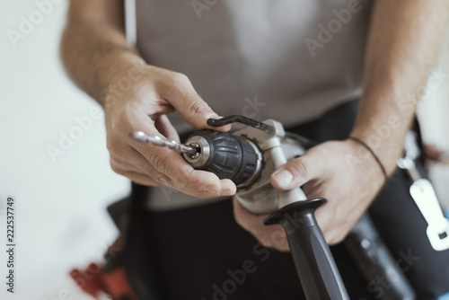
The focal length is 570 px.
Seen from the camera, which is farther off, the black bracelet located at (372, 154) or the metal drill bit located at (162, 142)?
The black bracelet

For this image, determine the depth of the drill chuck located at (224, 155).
Approximately 42.6cm

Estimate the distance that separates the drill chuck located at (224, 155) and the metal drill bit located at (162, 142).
Approximately 6.1cm

